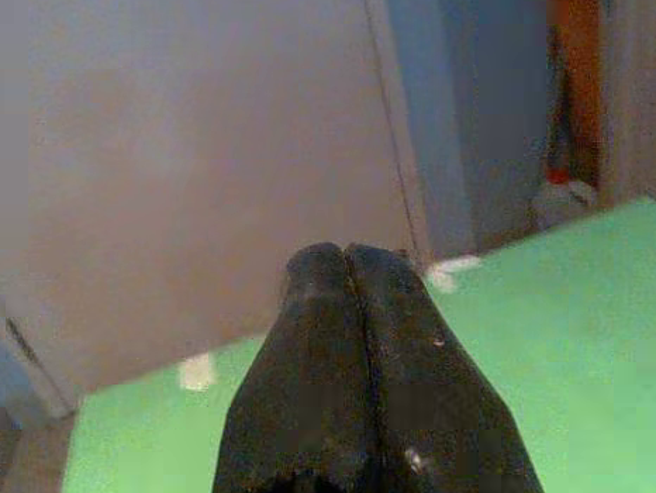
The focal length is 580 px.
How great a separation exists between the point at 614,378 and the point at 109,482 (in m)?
0.370

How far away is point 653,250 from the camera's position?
507 mm

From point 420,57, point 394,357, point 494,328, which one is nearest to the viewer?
point 394,357

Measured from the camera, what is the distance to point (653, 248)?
509mm

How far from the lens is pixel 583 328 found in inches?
17.63

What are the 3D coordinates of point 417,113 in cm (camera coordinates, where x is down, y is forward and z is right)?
(-25.2, 109.0, 16.9)

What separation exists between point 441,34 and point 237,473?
106.4cm

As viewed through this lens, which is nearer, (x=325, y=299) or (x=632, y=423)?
(x=325, y=299)

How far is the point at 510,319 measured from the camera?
1.549 feet

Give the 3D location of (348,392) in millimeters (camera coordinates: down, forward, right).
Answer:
(16, 62, 2)

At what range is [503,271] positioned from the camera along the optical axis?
52.4cm

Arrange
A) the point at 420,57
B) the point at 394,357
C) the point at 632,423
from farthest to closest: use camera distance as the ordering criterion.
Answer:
the point at 420,57, the point at 632,423, the point at 394,357

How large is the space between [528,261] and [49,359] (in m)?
0.997

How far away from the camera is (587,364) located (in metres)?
0.419

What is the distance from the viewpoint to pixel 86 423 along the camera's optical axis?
1.584 ft

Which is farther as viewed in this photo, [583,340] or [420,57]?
[420,57]

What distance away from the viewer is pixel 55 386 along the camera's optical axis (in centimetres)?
118.9

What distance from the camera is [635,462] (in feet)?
1.149

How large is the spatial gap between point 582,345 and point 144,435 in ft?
1.126

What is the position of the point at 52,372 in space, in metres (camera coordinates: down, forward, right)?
(0.261, 1.168, -0.570)

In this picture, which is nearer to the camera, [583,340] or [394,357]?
[394,357]

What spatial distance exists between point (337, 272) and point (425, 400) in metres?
0.028
